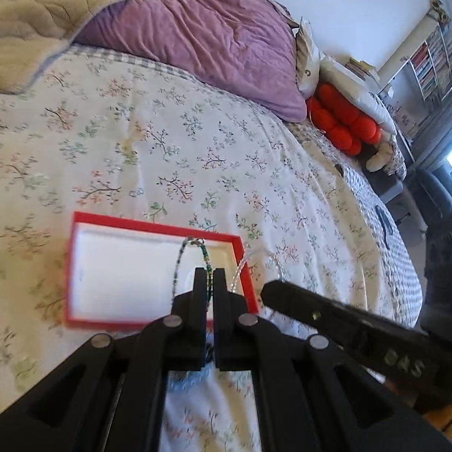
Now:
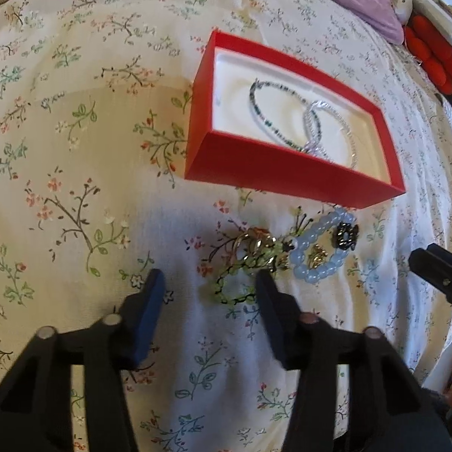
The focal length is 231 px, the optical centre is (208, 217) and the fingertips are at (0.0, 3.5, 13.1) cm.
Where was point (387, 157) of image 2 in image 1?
[243, 284]
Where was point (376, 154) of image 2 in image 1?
[234, 281]
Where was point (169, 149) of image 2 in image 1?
[55, 307]
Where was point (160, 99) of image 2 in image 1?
[46, 263]
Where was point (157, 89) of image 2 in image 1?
[43, 255]
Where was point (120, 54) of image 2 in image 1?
[18, 211]
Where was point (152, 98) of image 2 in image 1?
[40, 264]
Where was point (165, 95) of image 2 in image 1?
[50, 258]
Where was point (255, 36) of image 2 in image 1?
[131, 177]
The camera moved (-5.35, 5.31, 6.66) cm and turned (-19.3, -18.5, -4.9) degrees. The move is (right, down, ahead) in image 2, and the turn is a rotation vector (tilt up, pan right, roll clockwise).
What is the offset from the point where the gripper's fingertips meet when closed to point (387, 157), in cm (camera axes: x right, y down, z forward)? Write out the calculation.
In image 1: (243, 284)
Lens distortion: too large to triangulate
Depth by eye ~ 16.2 cm
Right of the camera ~ 16.6 cm
Down from the camera ~ -5.6 cm
From the fingertips = (right, down, depth) - fingertips = (16.6, -5.6, 16.2) - (0.0, 3.5, 13.1) = (16.6, -9.1, 3.1) cm
Between the fingers? no
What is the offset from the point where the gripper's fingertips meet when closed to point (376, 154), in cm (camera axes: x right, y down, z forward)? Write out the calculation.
In image 1: (234, 281)
Lens distortion: too large to triangulate
Depth by eye ~ 16.9 cm
Right of the camera ~ 15.8 cm
Down from the camera ~ -6.0 cm
From the fingertips = (right, down, depth) - fingertips = (15.8, -6.0, 16.9) - (0.0, 3.5, 13.1) = (15.8, -9.5, 3.8) cm
Between the fingers? no
